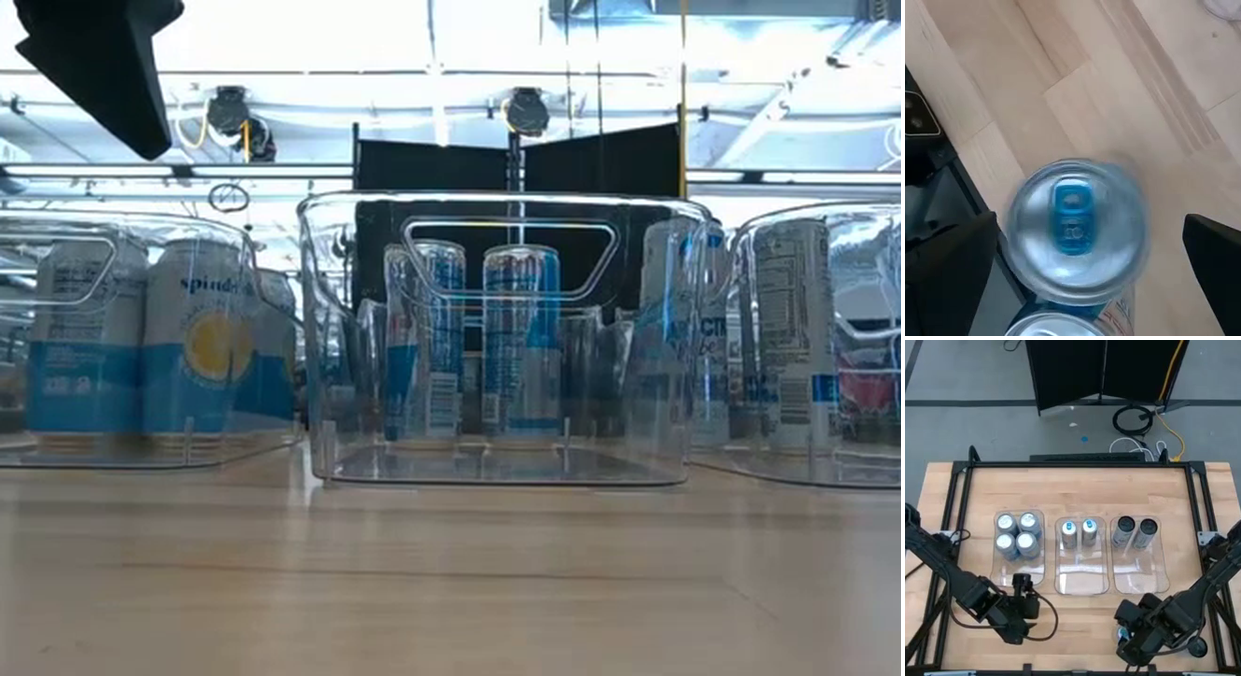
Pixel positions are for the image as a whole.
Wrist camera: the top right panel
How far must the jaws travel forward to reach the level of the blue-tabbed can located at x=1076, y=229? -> 0.9cm
